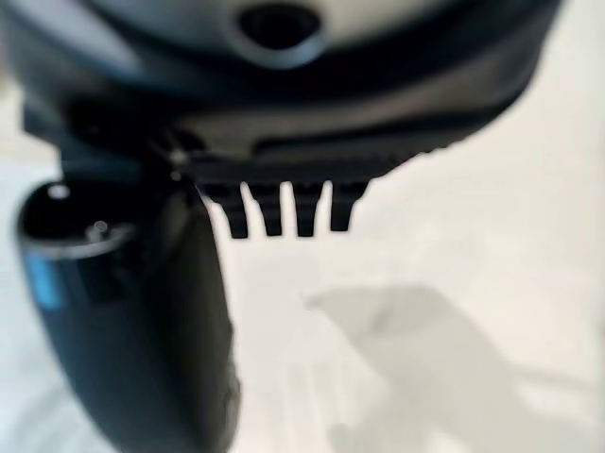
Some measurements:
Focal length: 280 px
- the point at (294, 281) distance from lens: 30 cm
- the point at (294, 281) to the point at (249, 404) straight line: 12 cm
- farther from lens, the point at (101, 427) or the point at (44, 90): The point at (101, 427)
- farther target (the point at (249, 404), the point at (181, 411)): The point at (249, 404)
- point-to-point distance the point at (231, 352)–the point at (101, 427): 4 cm
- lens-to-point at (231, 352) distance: 10 cm
